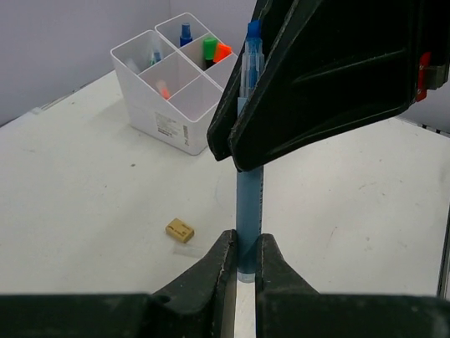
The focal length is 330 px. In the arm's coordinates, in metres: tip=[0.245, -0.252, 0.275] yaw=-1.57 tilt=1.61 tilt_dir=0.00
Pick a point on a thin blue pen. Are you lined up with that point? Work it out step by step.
Thin blue pen: pixel (249, 197)
Where the gripper would land if lowered vertically: (249, 240)
Gap right in the picture ≈ -0.002 m
Gap up in the picture ≈ 0.006 m
Picture right, in the arm's axes = (cos(yaw), sin(yaw)) = (cos(-1.57), sin(-1.57)) = (0.001, -1.000)
Picture up, in the arm's axes = (-sin(yaw), cos(yaw)) = (1.000, 0.001)
Move = gap right × picture right + gap up × picture up = -0.002 × (0.001, -1.000) + 0.006 × (1.000, 0.001) = (0.006, 0.002) m
New position = tip + move = (0.245, -0.252) + (0.006, 0.002) = (0.251, -0.250) m
Length of the move = √(0.006² + 0.002²) = 0.006 m
Lined up (within 0.02 m)? 0.006 < 0.02, so yes
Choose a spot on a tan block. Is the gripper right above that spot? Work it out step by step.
Tan block: pixel (179, 230)
Where the gripper would land if lowered vertically: (249, 240)
Gap right in the picture ≈ -0.081 m
Gap up in the picture ≈ 0.179 m
Picture right, in the arm's axes = (cos(yaw), sin(yaw)) = (cos(-1.57), sin(-1.57)) = (0.001, -1.000)
Picture up, in the arm's axes = (-sin(yaw), cos(yaw)) = (1.000, 0.001)
Move = gap right × picture right + gap up × picture up = -0.081 × (0.001, -1.000) + 0.179 × (1.000, 0.001) = (0.179, 0.081) m
New position = tip + move = (0.245, -0.252) + (0.179, 0.081) = (0.424, -0.171) m
Length of the move = √(0.179² + 0.081²) = 0.196 m
Lined up (within 0.02 m)? 0.196 ≥ 0.02, so no
